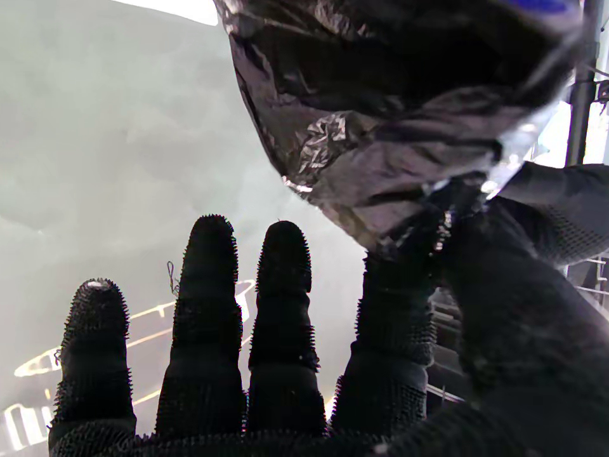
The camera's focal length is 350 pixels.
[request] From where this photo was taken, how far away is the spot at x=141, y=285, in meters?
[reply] 0.488 meters
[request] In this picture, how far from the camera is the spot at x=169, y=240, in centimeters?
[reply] 51.8 centimeters
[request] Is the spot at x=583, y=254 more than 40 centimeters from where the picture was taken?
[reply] no
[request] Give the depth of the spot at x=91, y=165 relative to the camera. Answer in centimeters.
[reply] 43.3 centimeters
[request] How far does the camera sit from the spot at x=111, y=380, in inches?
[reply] 3.5 inches
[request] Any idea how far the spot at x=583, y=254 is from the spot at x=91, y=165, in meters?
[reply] 0.504 meters
